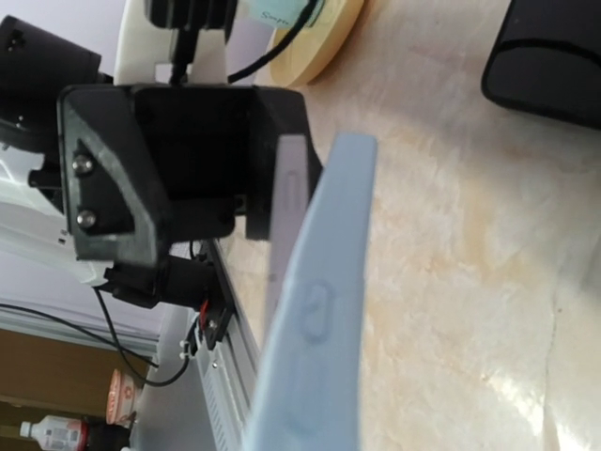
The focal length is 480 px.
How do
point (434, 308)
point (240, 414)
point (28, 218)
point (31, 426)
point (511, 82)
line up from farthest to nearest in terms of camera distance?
point (31, 426), point (28, 218), point (240, 414), point (434, 308), point (511, 82)

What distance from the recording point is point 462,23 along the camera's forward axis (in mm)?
283

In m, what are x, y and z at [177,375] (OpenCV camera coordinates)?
(-0.160, 0.203, 0.625)

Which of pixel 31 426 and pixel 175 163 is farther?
pixel 31 426

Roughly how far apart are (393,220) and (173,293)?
1.187 feet

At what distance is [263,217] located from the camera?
0.199 m

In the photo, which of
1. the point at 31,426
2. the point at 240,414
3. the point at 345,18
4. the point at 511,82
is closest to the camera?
the point at 511,82

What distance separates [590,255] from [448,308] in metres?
0.083

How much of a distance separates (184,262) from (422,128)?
1.276 feet

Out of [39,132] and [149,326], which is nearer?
[39,132]

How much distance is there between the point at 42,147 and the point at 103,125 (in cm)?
13.9

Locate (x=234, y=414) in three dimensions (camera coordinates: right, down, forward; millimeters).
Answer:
(-62, 189, 458)

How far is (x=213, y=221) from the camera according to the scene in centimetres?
20.8

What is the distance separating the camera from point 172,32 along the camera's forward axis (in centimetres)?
19.3

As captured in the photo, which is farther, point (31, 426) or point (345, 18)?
point (31, 426)

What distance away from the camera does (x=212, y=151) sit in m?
0.202

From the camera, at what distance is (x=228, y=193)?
8.45 inches

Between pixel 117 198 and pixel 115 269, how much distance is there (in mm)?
394

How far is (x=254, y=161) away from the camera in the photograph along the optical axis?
7.92 inches

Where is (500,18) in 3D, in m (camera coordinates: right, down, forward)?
(0.118, -0.120, 0.251)

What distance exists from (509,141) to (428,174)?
6.2 centimetres

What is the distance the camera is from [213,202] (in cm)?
20.5

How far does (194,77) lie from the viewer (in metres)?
0.205
